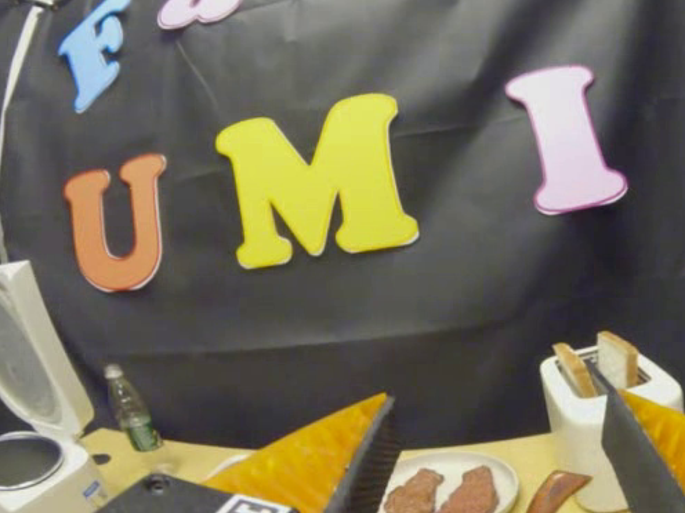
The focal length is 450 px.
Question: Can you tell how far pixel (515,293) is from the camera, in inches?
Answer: about 28.1in

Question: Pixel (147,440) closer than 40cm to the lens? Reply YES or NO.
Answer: NO

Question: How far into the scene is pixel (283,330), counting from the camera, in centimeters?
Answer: about 83.6cm

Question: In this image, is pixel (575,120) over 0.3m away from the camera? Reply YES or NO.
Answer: YES

